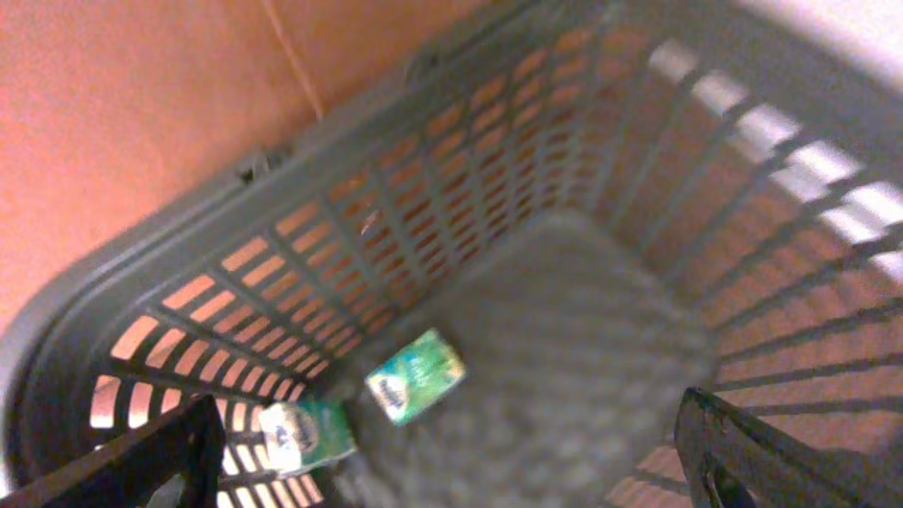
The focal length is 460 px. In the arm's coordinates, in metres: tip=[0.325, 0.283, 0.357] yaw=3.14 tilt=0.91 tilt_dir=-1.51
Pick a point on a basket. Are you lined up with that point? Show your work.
Basket: pixel (597, 195)
Where the gripper would land if it went straight down: (481, 464)
Error right in the picture ≈ 0.119 m
Error up in the picture ≈ 0.238 m
Picture right, in the arm's axes = (cos(yaw), sin(yaw)) = (cos(3.14), sin(3.14)) = (-1.000, 0.002)
Picture up, in the arm's axes = (-sin(yaw), cos(yaw)) = (-0.002, -1.000)
Move = error right × picture right + error up × picture up = 0.119 × (-1.000, 0.002) + 0.238 × (-0.002, -1.000) = (-0.119, -0.238) m
New position = tip + move = (0.325, 0.283) + (-0.119, -0.238) = (0.206, 0.045) m
Distance to move = √((-0.119)² + (-0.238)²) = 0.266 m
Lined up (within 0.02 m)? 0.266 ≥ 0.02, so no
